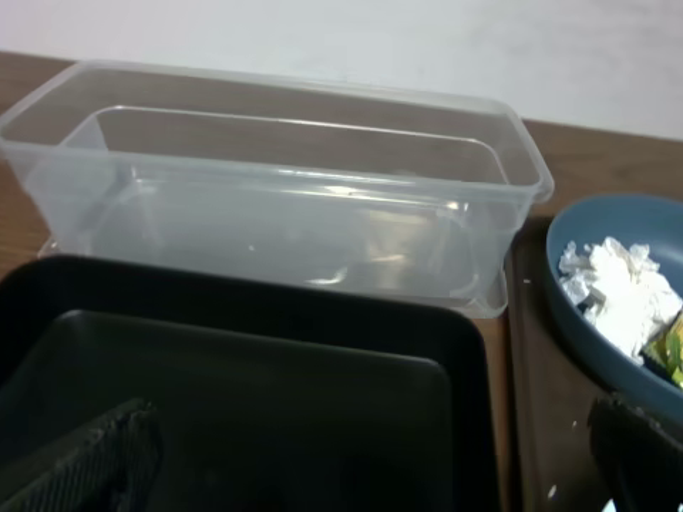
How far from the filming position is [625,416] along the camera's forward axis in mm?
80

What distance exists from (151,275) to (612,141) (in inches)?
20.98

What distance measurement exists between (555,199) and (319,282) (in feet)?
0.859

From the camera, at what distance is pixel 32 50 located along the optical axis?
0.593 m

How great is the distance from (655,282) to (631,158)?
10.00 inches

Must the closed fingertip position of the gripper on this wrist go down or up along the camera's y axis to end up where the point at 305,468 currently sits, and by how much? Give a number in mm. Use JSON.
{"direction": "down", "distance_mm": 75}

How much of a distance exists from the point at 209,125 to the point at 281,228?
14.7cm

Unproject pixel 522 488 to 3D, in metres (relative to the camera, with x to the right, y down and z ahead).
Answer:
(0.095, 0.122, 0.234)

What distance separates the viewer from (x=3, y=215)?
37.1 centimetres

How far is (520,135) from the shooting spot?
0.990 feet

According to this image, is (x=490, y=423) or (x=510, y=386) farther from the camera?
(x=510, y=386)

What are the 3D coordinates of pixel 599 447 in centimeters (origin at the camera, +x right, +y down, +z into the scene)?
(5.1, 3.8, 8.7)

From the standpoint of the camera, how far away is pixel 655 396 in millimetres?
244

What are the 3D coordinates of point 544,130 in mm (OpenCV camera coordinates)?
(246, -153, 544)

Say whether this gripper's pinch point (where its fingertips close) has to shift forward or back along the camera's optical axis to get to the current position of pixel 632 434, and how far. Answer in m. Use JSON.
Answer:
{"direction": "back", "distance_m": 0.018}

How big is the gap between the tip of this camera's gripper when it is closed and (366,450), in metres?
0.167

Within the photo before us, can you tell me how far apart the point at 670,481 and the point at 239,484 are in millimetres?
207

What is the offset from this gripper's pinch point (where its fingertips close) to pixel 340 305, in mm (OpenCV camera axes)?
(-6, -5, 179)

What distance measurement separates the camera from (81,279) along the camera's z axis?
288 millimetres

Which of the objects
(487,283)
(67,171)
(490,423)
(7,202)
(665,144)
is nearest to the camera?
(490,423)

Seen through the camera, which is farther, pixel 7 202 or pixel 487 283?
pixel 7 202

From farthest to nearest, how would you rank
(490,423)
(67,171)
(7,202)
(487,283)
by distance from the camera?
(7,202) → (487,283) → (67,171) → (490,423)

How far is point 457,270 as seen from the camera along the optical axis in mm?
308

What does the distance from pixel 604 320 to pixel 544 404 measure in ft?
0.222

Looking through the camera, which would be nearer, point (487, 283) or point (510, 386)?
point (510, 386)

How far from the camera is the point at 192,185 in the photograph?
266mm

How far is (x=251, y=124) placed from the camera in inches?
14.91
